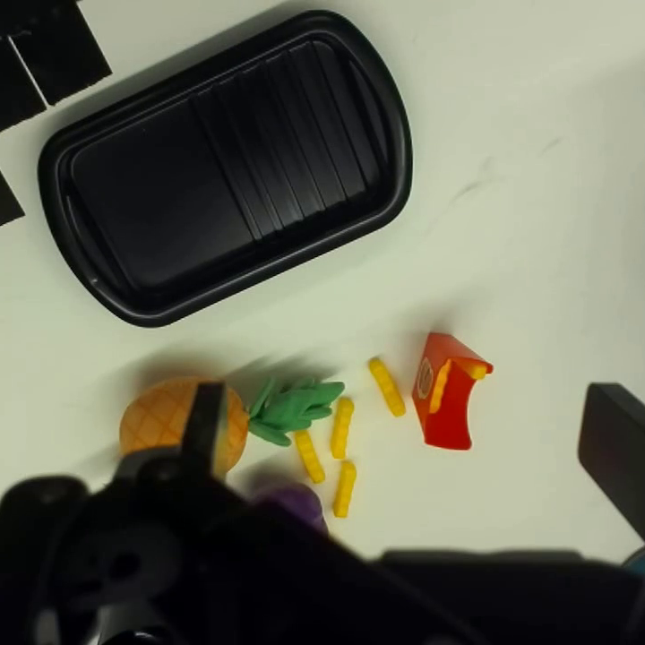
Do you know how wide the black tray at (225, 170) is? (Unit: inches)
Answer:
6.1 in
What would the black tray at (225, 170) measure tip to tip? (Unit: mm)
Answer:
264 mm
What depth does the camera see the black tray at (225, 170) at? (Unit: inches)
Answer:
18.7 in
